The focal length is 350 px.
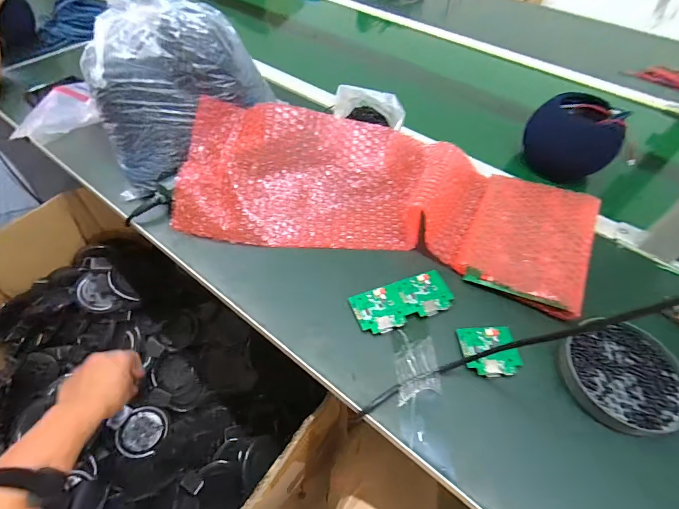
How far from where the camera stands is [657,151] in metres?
0.818

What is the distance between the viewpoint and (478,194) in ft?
1.713

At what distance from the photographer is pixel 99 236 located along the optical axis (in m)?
0.729

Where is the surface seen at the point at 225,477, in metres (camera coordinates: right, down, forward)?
(-0.202, 0.394, 0.618)

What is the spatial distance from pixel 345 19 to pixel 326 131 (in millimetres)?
970

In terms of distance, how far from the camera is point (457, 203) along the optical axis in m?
0.505

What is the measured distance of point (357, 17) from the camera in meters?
1.199

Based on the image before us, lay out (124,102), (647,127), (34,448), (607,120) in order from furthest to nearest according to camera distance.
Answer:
(647,127), (607,120), (124,102), (34,448)

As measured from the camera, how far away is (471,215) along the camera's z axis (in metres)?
0.500

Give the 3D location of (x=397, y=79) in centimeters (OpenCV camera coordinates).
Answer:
(19.7, -59.8, 119.3)

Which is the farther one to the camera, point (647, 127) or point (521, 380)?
point (647, 127)

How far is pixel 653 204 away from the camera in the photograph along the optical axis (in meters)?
0.838

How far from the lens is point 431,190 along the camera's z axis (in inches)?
17.24

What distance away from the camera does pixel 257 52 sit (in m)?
1.345

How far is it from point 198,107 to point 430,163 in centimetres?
32.9

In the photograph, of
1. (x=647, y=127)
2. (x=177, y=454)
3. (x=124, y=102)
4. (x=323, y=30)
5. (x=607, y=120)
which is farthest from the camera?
(x=323, y=30)

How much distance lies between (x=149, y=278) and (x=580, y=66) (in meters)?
1.239

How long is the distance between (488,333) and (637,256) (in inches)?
10.48

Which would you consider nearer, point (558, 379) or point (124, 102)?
point (558, 379)

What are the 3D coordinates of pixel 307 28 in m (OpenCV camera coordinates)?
(-0.115, -0.816, 1.264)

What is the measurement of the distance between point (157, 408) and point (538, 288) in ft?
2.188

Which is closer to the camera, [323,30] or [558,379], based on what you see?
[558,379]

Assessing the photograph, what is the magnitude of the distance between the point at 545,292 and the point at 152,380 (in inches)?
26.63
